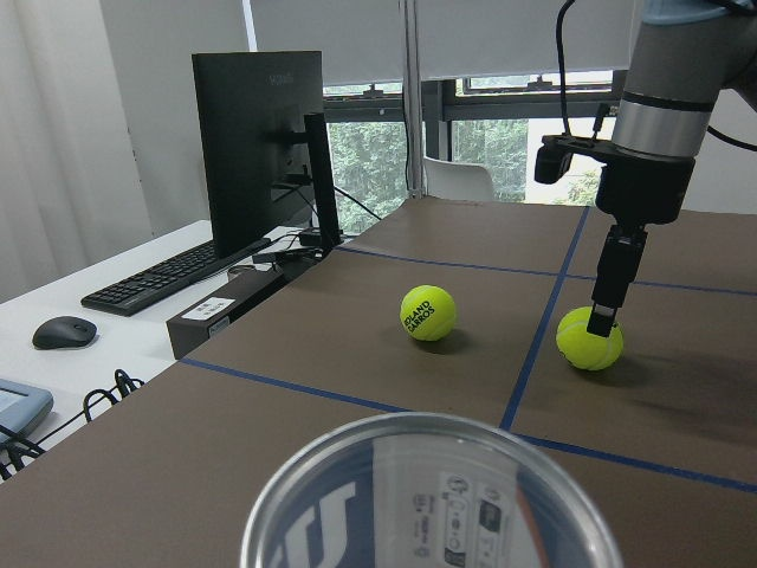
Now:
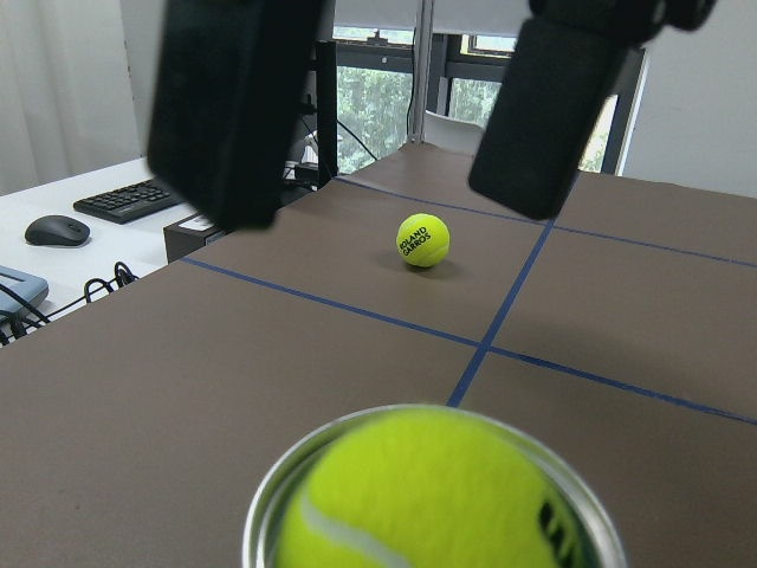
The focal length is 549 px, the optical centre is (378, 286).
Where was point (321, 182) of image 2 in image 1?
[324, 251]
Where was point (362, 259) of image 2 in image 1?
[367, 339]
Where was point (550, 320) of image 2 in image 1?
[572, 391]
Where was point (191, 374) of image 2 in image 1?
[188, 503]
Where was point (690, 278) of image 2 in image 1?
[720, 322]
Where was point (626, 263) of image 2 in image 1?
[648, 311]
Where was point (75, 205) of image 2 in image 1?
[82, 301]
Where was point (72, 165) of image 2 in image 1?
[89, 249]
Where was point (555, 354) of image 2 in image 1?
[581, 434]
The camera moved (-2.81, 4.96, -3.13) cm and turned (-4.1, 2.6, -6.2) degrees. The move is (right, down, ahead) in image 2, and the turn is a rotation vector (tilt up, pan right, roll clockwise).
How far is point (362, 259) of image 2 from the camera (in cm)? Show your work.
In image 1: (367, 339)
Lens distortion: small
Without the rotation = (367, 339) rotated by (4.1, -2.6, 6.2) degrees = (339, 297)
Parallax in y = 297 - 259 = 38 px
Pixels from centre = 297 - 286 = 11 px
Depth = (focal length * move down - pixels from centre * move ahead) / parallax = (549 * 4.96 - 11 * (-3.13)) / 38 = (2723.04 - (-34.43)) / 38 = 2757.47 / 38 = 72.6 cm
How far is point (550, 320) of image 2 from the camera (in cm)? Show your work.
In image 1: (572, 391)
Lens distortion: small
Without the rotation = (572, 391) rotated by (4.1, -2.6, 6.2) degrees = (532, 368)
Parallax in y = 368 - 320 = 48 px
Pixels from centre = 368 - 286 = 82 px
Depth = (focal length * move down - pixels from centre * move ahead) / parallax = (549 * 4.96 - 82 * (-3.13)) / 48 = (2723.04 - (-256.66)) / 48 = 2979.7 / 48 = 62.1 cm
